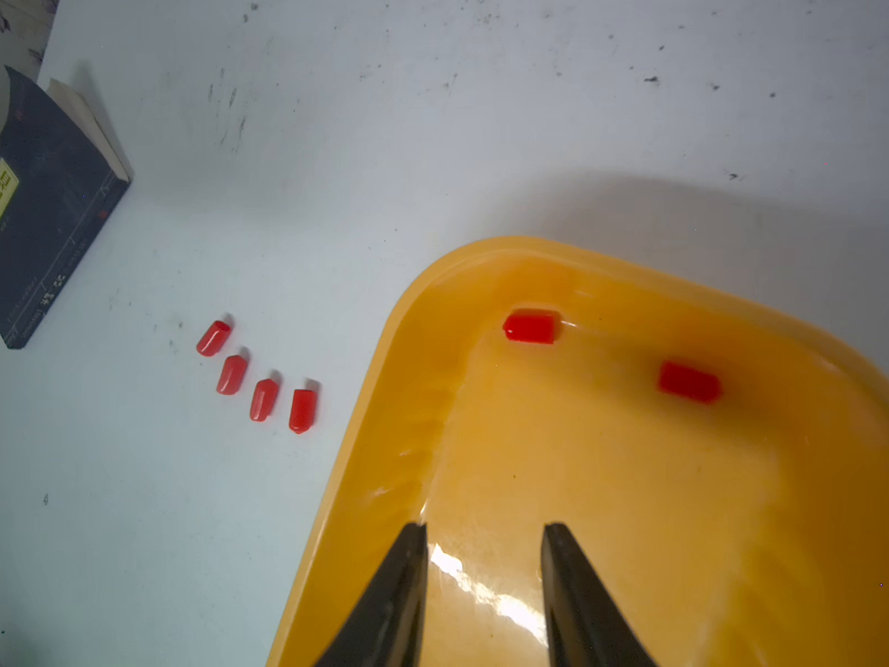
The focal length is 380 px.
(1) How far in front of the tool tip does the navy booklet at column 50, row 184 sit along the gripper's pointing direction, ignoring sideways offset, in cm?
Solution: 24.2 centimeters
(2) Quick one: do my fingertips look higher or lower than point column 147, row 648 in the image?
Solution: higher
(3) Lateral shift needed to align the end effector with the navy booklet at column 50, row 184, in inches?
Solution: left by 13.1 inches
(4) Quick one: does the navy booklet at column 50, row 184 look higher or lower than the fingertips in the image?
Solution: higher
